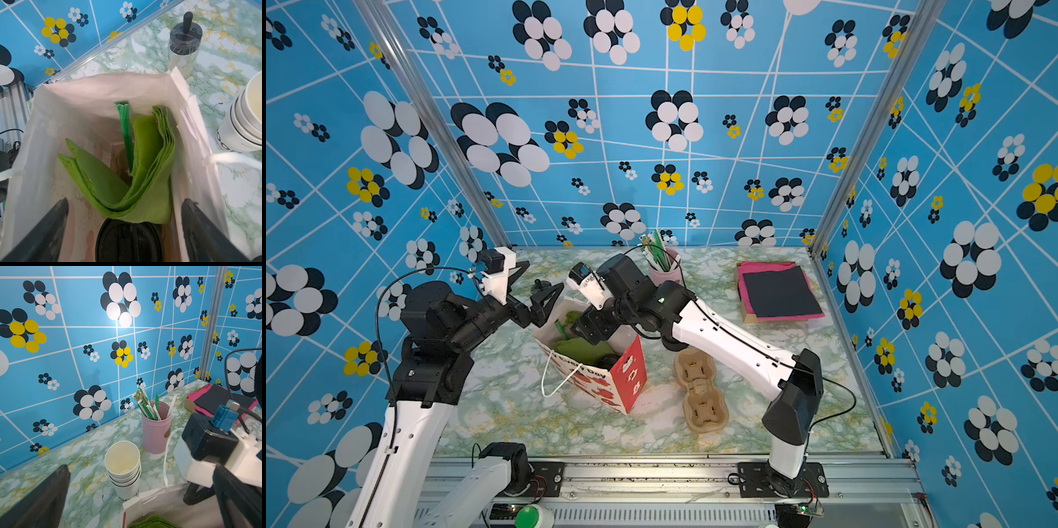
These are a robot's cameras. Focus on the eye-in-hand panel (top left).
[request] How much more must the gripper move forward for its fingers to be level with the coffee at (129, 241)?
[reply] 4.6cm
